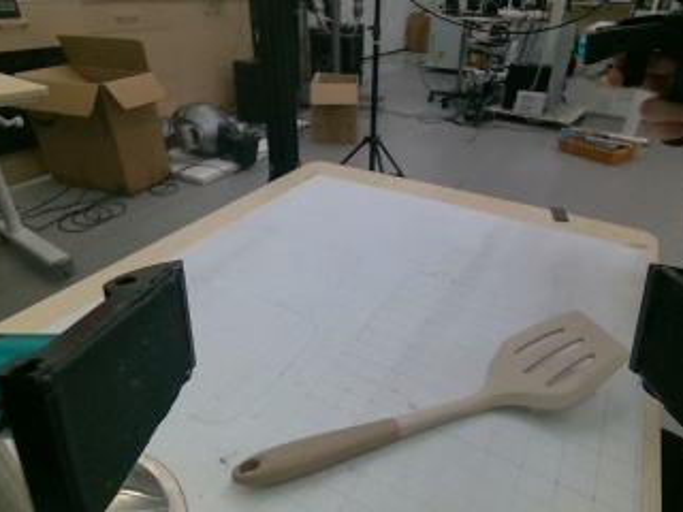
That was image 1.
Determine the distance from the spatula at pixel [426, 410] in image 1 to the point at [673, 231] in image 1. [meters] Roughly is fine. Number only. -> 2.2
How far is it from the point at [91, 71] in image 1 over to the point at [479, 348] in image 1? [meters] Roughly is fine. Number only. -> 2.5
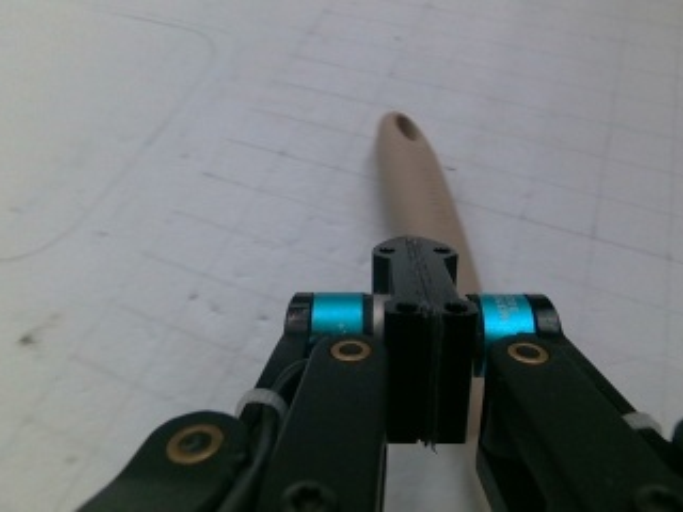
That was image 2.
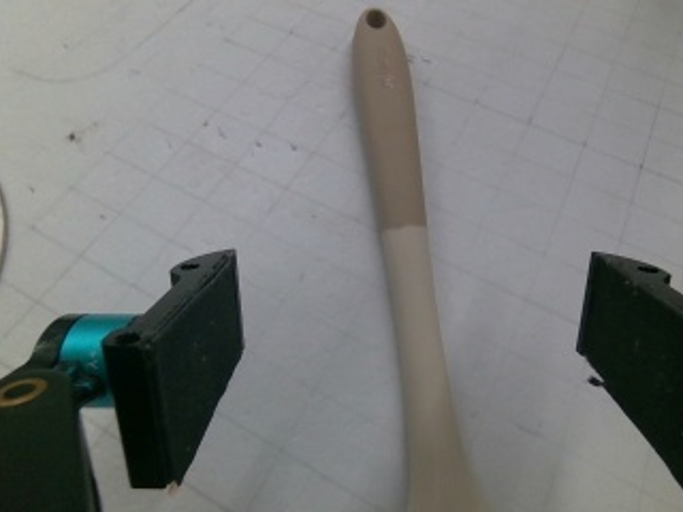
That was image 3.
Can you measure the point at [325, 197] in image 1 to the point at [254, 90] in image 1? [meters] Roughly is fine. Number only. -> 2.6
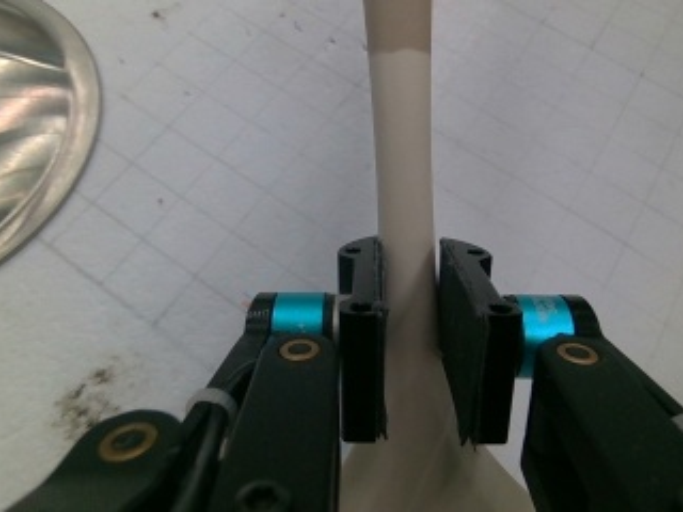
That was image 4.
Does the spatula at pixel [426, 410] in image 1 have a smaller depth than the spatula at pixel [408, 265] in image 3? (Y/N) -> N.
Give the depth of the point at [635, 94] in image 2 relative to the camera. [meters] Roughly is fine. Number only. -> 0.2
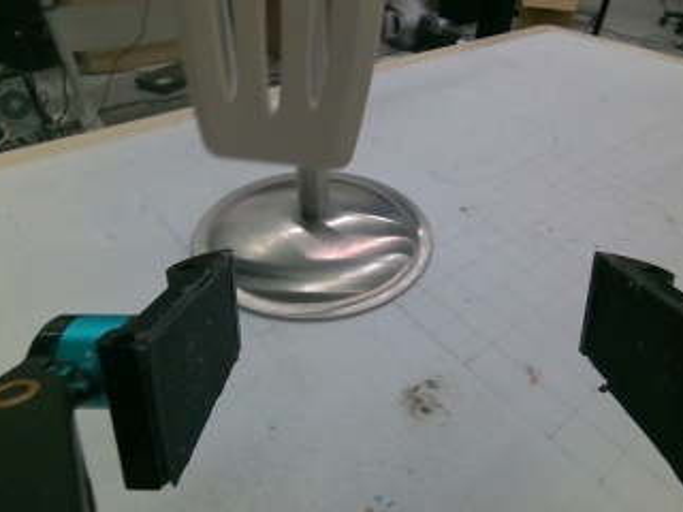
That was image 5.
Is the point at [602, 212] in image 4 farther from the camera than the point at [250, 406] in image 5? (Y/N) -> N.
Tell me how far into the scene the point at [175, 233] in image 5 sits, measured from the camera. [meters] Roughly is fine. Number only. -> 0.3
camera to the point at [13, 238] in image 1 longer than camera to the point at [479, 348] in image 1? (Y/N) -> Y.
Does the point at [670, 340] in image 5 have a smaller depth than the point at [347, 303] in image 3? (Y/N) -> Y.
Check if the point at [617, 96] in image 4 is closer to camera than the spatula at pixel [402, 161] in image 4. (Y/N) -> N.
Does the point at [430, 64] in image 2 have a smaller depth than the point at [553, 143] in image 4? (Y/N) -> N.
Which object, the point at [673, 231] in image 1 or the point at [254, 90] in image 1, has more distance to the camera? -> point at [254, 90] in image 1
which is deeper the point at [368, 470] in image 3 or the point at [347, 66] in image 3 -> point at [347, 66] in image 3
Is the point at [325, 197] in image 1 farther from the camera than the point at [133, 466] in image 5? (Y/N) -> Y.
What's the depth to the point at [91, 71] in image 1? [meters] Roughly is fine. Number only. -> 2.3
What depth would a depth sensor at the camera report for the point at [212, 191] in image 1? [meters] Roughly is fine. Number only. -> 2.3
